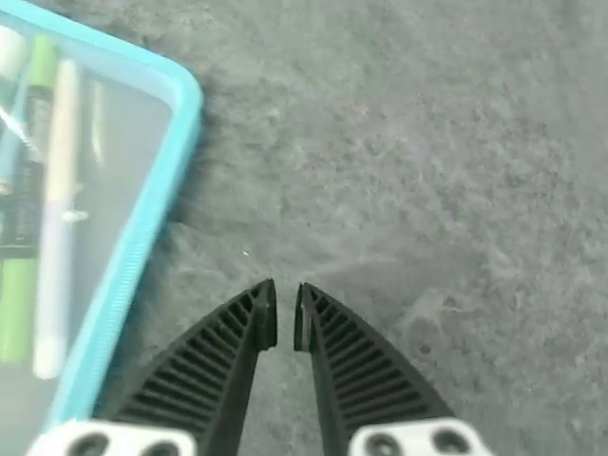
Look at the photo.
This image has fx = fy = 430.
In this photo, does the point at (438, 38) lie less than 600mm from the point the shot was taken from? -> yes
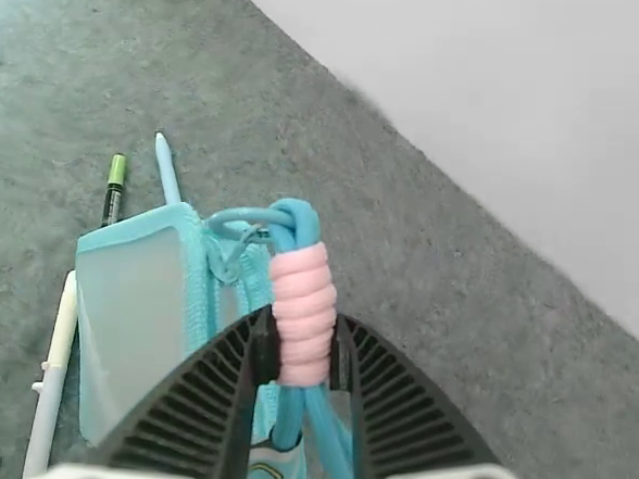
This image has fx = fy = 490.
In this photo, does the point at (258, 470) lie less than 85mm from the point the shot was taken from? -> no
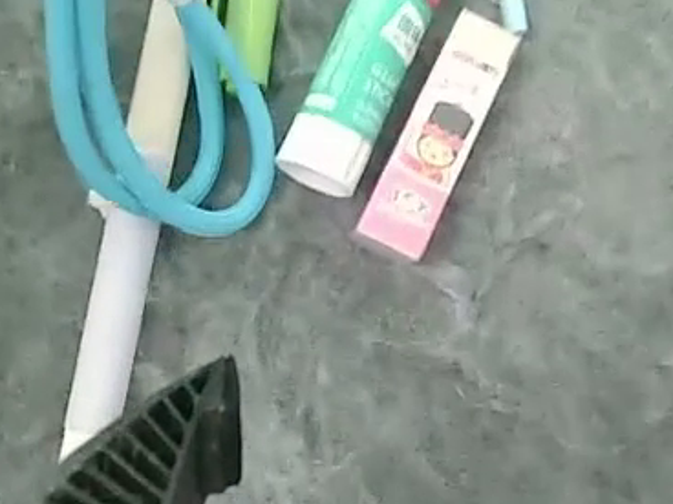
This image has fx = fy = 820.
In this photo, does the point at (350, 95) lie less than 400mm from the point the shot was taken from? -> yes
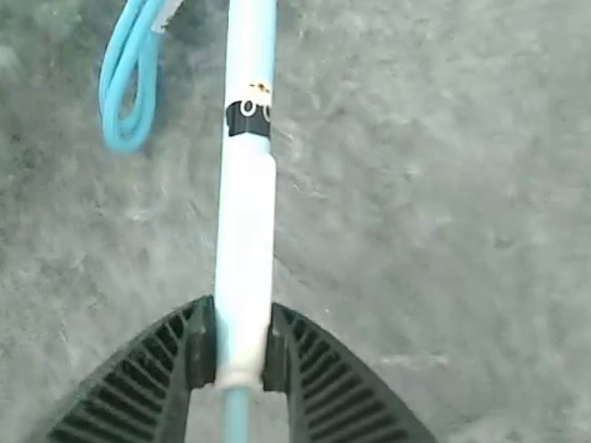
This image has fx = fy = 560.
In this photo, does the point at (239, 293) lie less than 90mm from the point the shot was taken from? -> no
